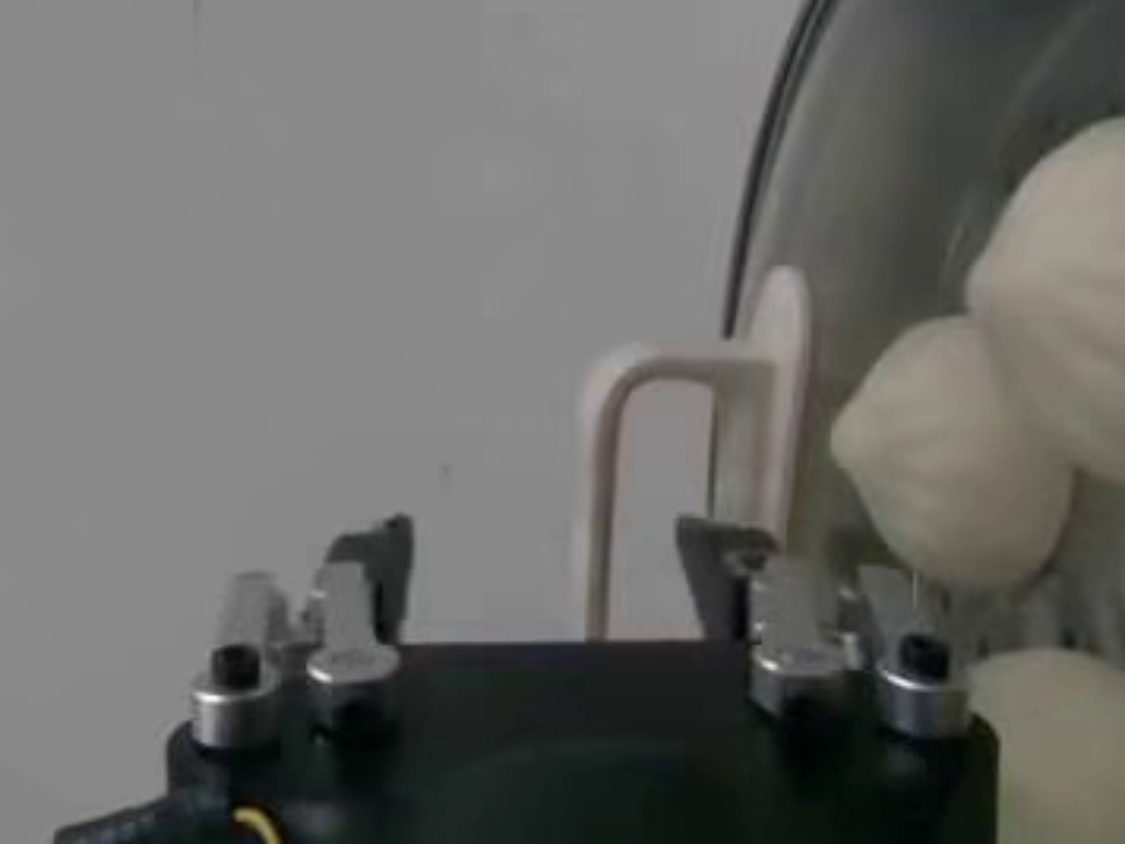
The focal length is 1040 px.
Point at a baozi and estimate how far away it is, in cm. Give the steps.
Position in the image: (965, 485)
Edge pixels: (878, 357), (1024, 576)
Span in the image = √((1024 - 878)² + (576 - 357)²) = 263 px
True span ≈ 6.9 cm
Distance from the camera = focal length · true span / span in the image = 1040 · 6.9 / 263 = 27.3 cm
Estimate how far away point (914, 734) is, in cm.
14.4
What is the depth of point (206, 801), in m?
0.133
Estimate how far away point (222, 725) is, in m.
0.143
